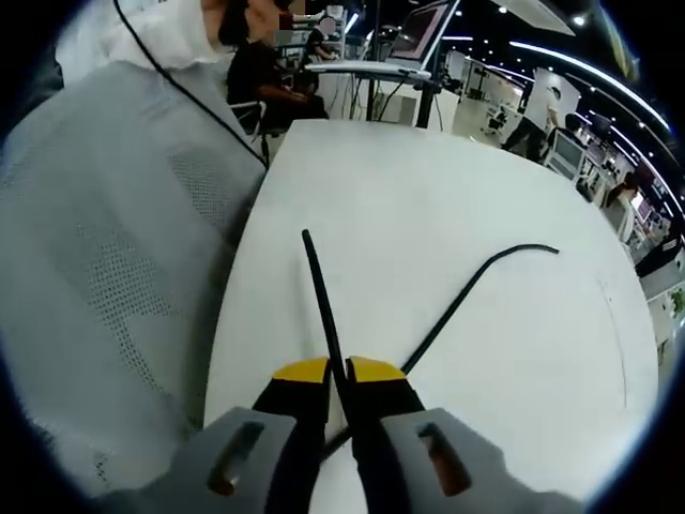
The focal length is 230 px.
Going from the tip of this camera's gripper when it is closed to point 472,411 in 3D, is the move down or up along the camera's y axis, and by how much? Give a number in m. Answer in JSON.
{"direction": "down", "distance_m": 0.053}

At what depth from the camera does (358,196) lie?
0.854 ft

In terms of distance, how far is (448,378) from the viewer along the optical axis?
5.27 inches

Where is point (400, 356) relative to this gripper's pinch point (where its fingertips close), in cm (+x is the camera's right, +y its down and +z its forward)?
(3.7, 1.0, 2.0)

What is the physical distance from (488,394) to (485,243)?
0.168 meters

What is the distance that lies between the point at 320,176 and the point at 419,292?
19.8 cm

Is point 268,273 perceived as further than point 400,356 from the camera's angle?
Yes

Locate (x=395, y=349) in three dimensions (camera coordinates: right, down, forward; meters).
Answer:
(0.038, 0.067, 0.149)

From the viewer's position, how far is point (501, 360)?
0.139 m

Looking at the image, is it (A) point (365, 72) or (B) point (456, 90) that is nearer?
(A) point (365, 72)

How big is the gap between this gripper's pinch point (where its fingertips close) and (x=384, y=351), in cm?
3.5

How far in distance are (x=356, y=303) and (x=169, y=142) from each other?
0.229 meters

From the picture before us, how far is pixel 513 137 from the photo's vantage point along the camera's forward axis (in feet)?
7.524

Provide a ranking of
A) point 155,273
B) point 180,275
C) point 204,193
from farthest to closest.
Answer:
point 204,193 > point 180,275 > point 155,273

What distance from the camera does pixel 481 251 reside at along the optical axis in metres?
0.216

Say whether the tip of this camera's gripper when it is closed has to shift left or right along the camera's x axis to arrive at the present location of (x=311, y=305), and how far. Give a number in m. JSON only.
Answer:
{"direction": "left", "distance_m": 0.028}

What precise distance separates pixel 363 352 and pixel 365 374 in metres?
0.058

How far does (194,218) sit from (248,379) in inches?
6.03

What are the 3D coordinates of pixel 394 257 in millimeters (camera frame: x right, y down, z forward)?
(48, 1, 204)

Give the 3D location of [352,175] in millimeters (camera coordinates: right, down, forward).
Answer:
(13, -110, 292)

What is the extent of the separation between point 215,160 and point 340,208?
0.515 ft

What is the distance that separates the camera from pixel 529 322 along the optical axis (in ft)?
0.525

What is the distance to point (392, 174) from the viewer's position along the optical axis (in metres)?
0.302

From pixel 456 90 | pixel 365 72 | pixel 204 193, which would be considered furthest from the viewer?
pixel 456 90

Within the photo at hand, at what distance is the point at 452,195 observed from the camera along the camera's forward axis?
0.282m

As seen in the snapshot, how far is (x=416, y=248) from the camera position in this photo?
212 mm

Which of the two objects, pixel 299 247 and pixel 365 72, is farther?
pixel 365 72
